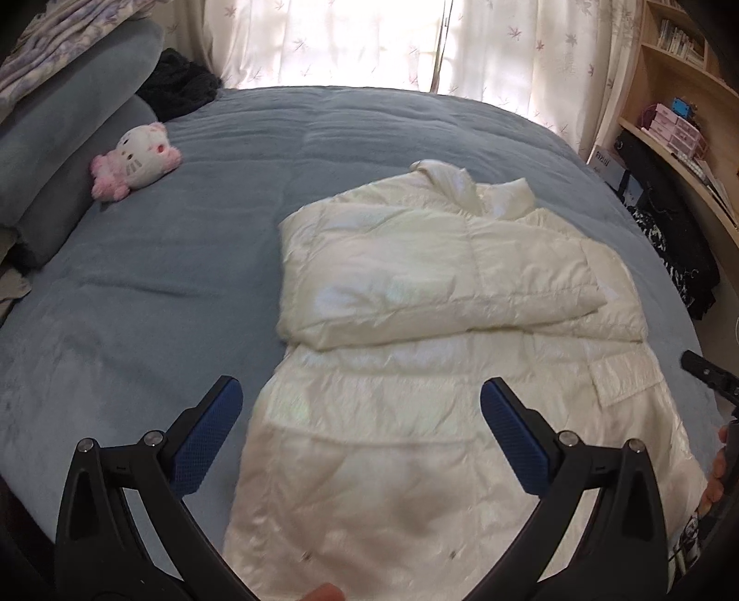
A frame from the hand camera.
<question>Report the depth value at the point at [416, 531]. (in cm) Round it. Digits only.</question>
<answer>21</answer>
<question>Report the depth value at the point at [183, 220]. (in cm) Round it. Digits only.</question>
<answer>44</answer>
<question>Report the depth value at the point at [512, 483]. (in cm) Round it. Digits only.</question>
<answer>23</answer>
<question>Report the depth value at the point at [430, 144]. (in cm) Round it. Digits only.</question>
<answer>71</answer>
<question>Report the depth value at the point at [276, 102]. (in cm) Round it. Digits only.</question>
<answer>87</answer>
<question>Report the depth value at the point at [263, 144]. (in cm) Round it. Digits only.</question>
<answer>63</answer>
